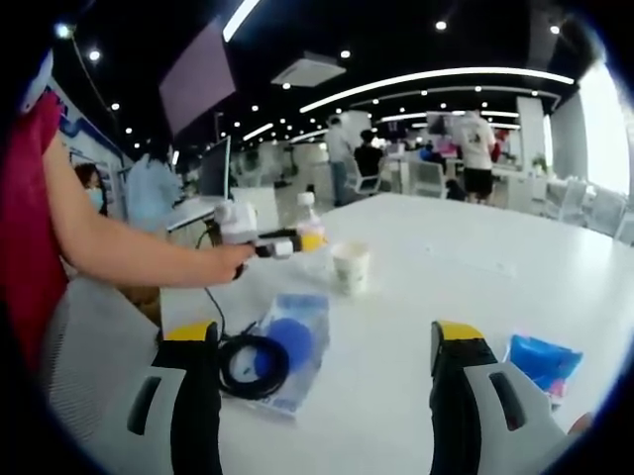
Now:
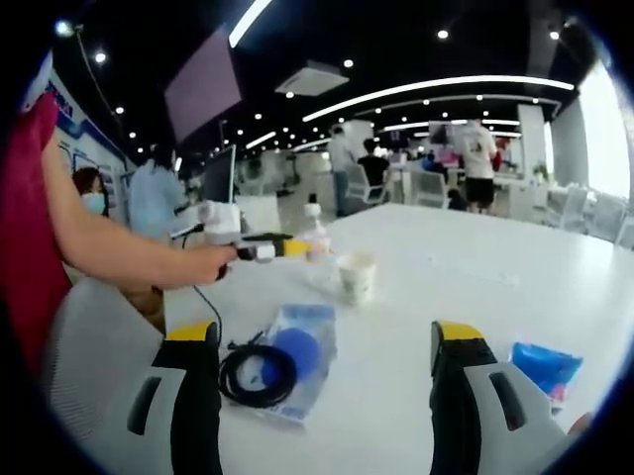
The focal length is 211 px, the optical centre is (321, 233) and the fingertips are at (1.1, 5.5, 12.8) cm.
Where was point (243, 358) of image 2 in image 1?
[236, 349]
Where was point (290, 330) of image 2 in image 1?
[284, 320]
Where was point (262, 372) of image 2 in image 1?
[254, 363]
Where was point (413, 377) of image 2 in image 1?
[409, 367]
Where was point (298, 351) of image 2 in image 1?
[291, 342]
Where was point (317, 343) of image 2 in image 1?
[310, 333]
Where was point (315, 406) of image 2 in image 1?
[308, 397]
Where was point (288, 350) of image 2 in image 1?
[281, 341]
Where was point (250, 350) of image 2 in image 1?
[243, 341]
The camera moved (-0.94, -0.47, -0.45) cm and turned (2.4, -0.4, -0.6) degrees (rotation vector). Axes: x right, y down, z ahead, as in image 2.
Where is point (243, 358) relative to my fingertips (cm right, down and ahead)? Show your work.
Match in image 1: (236, 349)
Lens distortion: too large to triangulate
Depth by eye ~ 25.1 cm
Right of the camera ~ -11.4 cm
Down from the camera ~ 18.3 cm
Offset = (right, down, depth) - fingertips = (-11.4, 18.3, 25.1) - (1.1, 5.5, 12.8) = (-12.5, 12.8, 12.3) cm
Between the fingers? no
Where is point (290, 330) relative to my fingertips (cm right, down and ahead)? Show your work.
Match in image 1: (284, 320)
Lens distortion: small
With the camera's turn undone = (284, 320) rotated by (-2.4, 0.4, 0.6) degrees = (284, 330)
Disparity in x = 284 - 290 = -6 px, too small to triangulate
Depth by eye ~ 31.5 cm
Right of the camera ~ -5.0 cm
Down from the camera ~ 15.8 cm
Offset = (right, down, depth) - fingertips = (-5.0, 15.8, 31.5) - (1.1, 5.5, 12.8) = (-6.1, 10.3, 18.7) cm
Between the fingers? no
